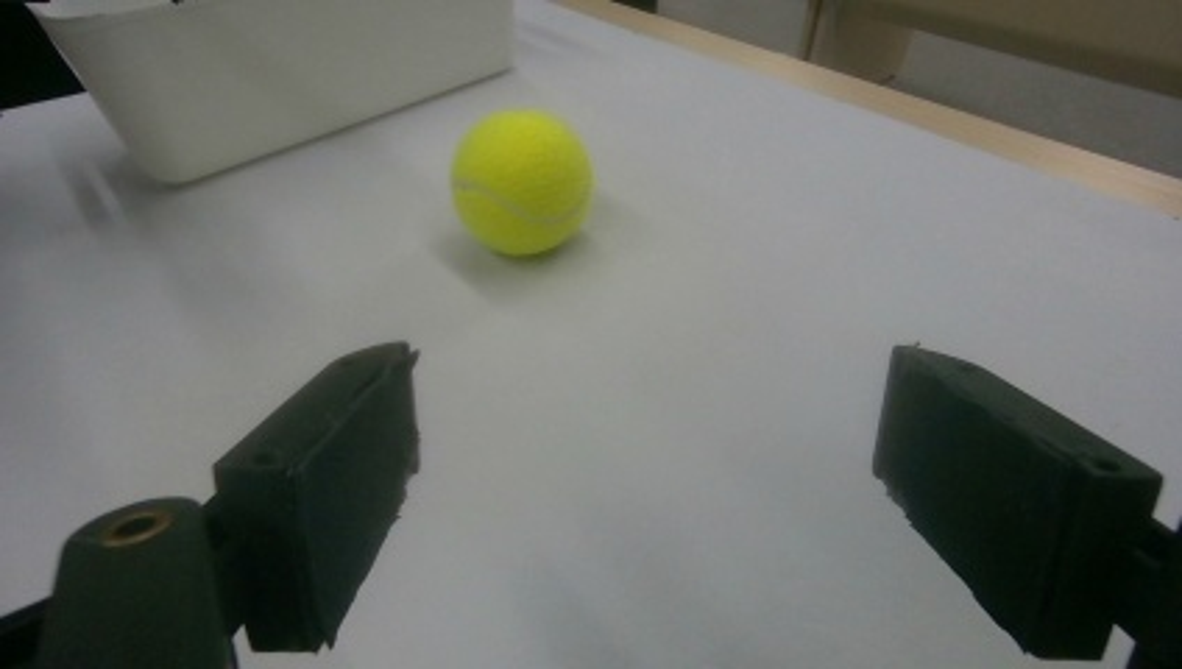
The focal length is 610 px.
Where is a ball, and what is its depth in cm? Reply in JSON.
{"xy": [522, 179], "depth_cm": 26.2}
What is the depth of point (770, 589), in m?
0.19
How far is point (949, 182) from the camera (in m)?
0.35
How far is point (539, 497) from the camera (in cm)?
21.1
